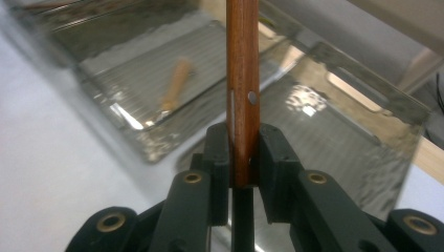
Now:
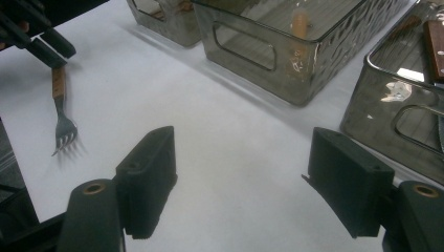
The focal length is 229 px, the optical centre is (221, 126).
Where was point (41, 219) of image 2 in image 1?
out of view
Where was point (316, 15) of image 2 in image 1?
[203, 61]
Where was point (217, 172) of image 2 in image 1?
[44, 228]
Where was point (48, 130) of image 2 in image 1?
out of view
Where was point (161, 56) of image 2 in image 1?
[27, 70]
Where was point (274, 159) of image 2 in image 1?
hidden
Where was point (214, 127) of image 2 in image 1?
[59, 174]
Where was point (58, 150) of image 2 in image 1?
out of view
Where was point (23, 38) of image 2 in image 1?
out of view
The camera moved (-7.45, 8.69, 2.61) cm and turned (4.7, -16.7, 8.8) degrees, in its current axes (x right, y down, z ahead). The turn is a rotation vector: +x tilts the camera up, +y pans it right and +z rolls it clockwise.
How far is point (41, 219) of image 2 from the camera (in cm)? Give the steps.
In image 1: out of view, so can't triangulate
Depth by eye: about 20.0 cm
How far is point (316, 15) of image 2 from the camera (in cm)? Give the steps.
In image 1: (203, 61)
Lens distortion: small
With the camera's turn undone = (203, 61) rotated by (-4.7, 16.7, -8.8) degrees = (262, 79)
Disparity in y = 79 - 15 = 64 px
Pixels from centre = 79 - 126 = -47 px
Depth = (focal length * move down - pixels from centre * move ahead) / disparity = (229 * 8.69 - (-47) * 2.61) / 64 = (1990.01 - (-122.67)) / 64 = 2112.68 / 64 = 33.0 cm
